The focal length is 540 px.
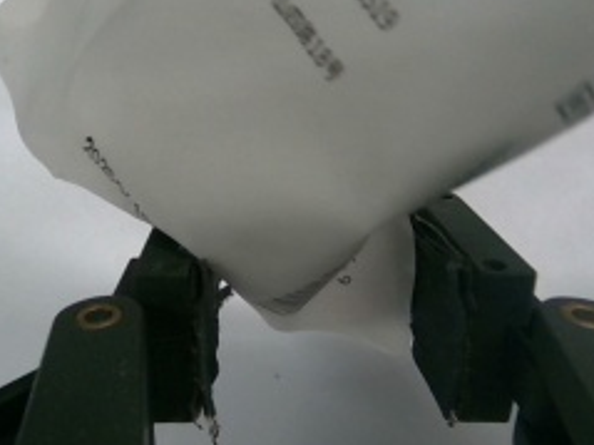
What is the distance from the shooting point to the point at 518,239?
17.0cm

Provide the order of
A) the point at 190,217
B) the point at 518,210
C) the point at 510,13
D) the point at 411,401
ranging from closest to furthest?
the point at 510,13 < the point at 190,217 < the point at 411,401 < the point at 518,210

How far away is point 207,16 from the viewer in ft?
0.207

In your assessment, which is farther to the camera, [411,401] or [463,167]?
[411,401]

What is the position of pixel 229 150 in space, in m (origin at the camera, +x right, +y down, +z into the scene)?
(-0.009, -0.009, 0.070)

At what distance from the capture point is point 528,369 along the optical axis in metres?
0.073

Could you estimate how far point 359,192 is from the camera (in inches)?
2.73

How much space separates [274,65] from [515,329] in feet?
0.155

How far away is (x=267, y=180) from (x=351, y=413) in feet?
0.281

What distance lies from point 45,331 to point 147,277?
0.333 feet

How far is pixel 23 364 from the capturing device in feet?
0.495

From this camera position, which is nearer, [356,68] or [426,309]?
[356,68]

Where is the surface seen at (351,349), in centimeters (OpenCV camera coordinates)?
(1.4, 3.4, 14.8)

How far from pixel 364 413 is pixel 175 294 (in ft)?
0.257

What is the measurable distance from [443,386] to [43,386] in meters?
0.055

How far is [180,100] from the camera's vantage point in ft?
0.225

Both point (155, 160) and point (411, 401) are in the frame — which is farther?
point (411, 401)

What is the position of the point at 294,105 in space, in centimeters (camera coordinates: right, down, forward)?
(0.0, -1.4, 6.5)

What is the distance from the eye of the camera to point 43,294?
16.8 centimetres

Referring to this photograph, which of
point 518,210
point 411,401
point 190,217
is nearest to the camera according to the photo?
point 190,217

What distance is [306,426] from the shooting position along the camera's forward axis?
135 millimetres

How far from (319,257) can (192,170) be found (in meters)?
0.021

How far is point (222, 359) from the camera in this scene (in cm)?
14.9
